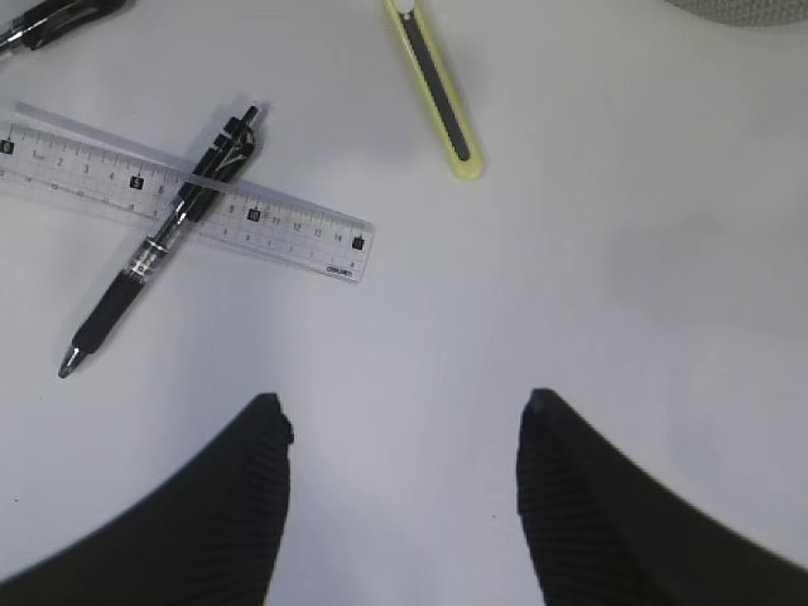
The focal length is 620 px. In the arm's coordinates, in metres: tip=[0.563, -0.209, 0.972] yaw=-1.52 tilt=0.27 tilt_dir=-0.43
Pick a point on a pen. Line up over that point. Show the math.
Pen: at (225, 158)
Where the gripper would land: (345, 264)
Error right in the picture: about -0.053 m
Error up in the picture: about 0.050 m
Picture right, in the arm's axes = (cos(yaw), sin(yaw)) = (cos(-1.52), sin(-1.52)) = (0.051, -0.999)
Picture up, in the arm's axes = (-sin(yaw), cos(yaw)) = (0.999, 0.051)
Move = error right * picture right + error up * picture up = -0.053 * (0.051, -0.999) + 0.050 * (0.999, 0.051) = (0.047, 0.055) m
New position = tip + move = (0.563, -0.209) + (0.047, 0.055) = (0.610, -0.154) m
Length of the move = sqrt(0.047^2 + 0.055^2) = 0.072 m
Already lined up (within 0.02 m)? 0.072 >= 0.02, so no
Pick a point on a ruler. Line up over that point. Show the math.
Ruler: at (63, 169)
Where the gripper would land: (345, 264)
Error right in the picture: about -0.116 m
Error up in the picture: about 0.045 m
Picture right, in the arm's axes = (cos(yaw), sin(yaw)) = (cos(-1.52), sin(-1.52)) = (0.051, -0.999)
Picture up, in the arm's axes = (-sin(yaw), cos(yaw)) = (0.999, 0.051)
Move = error right * picture right + error up * picture up = -0.116 * (0.051, -0.999) + 0.045 * (0.999, 0.051) = (0.039, 0.118) m
New position = tip + move = (0.563, -0.209) + (0.039, 0.118) = (0.602, -0.091) m
Length of the move = sqrt(0.039^2 + 0.118^2) = 0.124 m
Already lined up (within 0.02 m)? 0.124 >= 0.02, so no
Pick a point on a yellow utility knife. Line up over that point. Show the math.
Yellow utility knife: at (413, 30)
Where the gripper would land: (345, 264)
Error right in the picture: about 0.033 m
Error up in the picture: about 0.106 m
Picture right, in the arm's axes = (cos(yaw), sin(yaw)) = (cos(-1.52), sin(-1.52)) = (0.051, -0.999)
Picture up, in the arm's axes = (-sin(yaw), cos(yaw)) = (0.999, 0.051)
Move = error right * picture right + error up * picture up = 0.033 * (0.051, -0.999) + 0.106 * (0.999, 0.051) = (0.108, -0.028) m
New position = tip + move = (0.563, -0.209) + (0.108, -0.028) = (0.671, -0.237) m
Length of the move = sqrt(0.108^2 + (-0.028)^2) = 0.112 m
Already lined up (within 0.02 m)? 0.112 >= 0.02, so no
